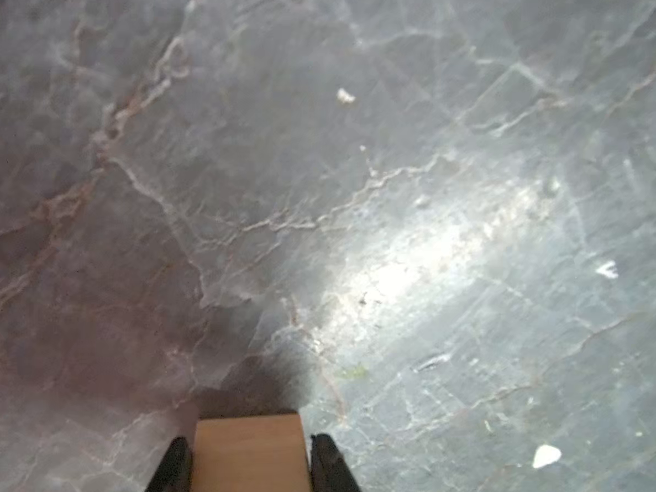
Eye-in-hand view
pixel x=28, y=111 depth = 6.6 cm.
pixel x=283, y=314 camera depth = 9.5 cm.
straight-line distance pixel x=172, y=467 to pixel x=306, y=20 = 9.2 cm.
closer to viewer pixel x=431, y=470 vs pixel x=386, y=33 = Pixel x=386, y=33.
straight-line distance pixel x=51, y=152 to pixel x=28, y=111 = 0.8 cm.
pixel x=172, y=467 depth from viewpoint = 7.6 cm.
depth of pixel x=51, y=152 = 6.9 cm.
